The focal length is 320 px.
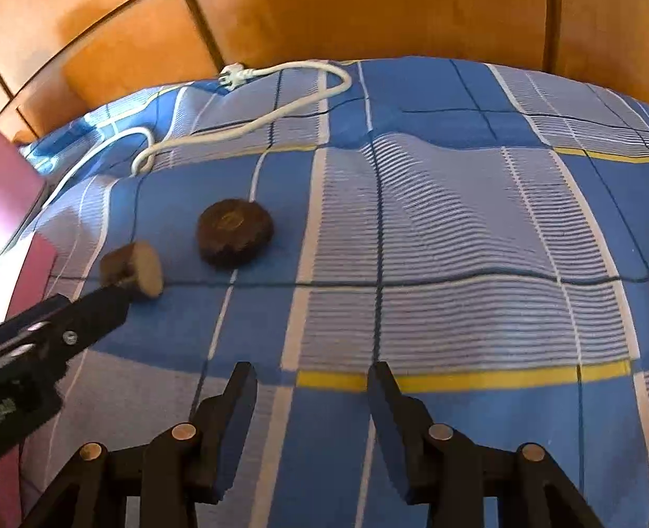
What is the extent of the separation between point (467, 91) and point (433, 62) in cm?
5.6

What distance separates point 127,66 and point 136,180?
22.9cm

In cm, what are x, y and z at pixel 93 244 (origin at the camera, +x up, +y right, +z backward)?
(1.8, -18.2, -20.9)

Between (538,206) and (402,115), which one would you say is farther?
(402,115)

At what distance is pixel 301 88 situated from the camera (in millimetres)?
251

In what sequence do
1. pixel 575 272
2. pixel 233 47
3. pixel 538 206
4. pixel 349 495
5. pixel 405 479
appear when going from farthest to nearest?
pixel 233 47
pixel 538 206
pixel 575 272
pixel 349 495
pixel 405 479

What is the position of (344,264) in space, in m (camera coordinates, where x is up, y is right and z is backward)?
(0.000, 0.010, -0.156)

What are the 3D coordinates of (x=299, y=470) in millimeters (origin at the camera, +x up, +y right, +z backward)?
(-78, -9, -104)

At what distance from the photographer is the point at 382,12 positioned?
251mm

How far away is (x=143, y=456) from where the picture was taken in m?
0.058

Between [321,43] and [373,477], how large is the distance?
14.38 inches

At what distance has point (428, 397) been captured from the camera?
112 millimetres

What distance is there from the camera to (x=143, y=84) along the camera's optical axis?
32.0 centimetres

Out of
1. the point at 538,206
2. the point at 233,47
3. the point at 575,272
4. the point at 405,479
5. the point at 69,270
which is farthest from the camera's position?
the point at 233,47

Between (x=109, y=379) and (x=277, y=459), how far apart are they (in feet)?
0.344

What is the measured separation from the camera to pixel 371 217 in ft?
0.554

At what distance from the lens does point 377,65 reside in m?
0.263

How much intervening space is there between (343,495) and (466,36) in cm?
39.1

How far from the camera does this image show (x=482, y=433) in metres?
0.099

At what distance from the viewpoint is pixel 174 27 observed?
263 millimetres

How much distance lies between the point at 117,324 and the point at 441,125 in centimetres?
22.8

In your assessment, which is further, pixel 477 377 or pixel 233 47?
pixel 233 47
